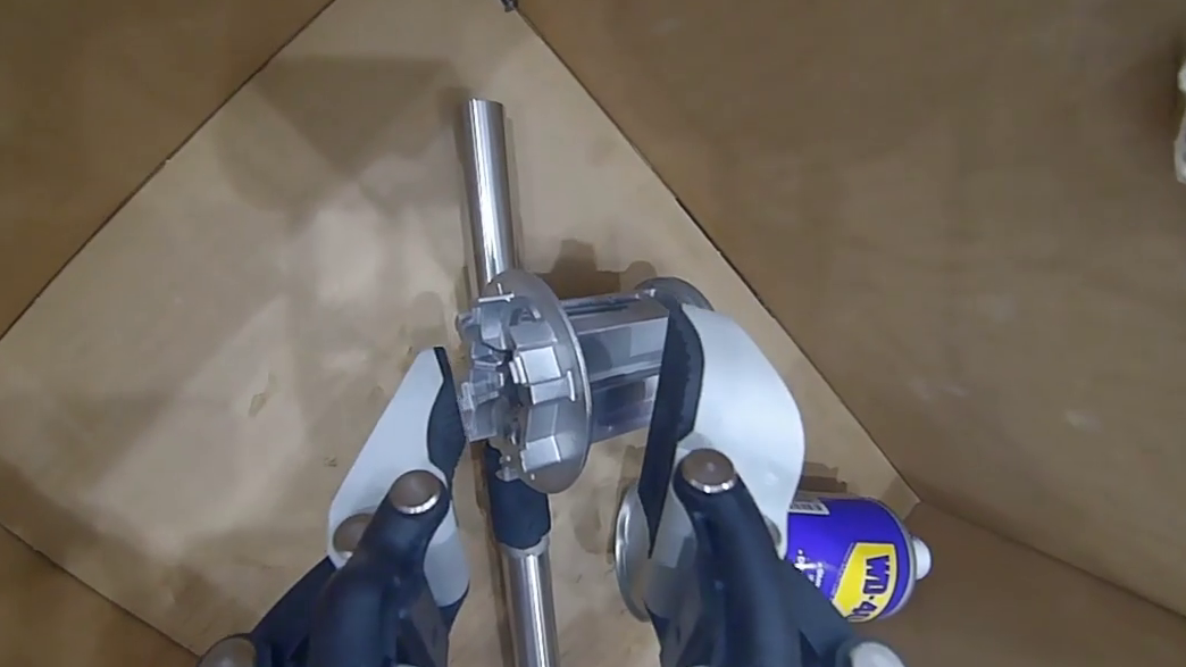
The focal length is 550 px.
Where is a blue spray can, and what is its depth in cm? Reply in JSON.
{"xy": [850, 552], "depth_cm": 17.5}
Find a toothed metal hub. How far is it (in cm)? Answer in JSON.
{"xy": [532, 395], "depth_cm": 11.4}
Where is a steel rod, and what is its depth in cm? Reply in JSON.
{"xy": [490, 180], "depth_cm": 15.9}
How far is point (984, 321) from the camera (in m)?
0.120
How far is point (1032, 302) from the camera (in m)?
0.106
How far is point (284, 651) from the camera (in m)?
0.074
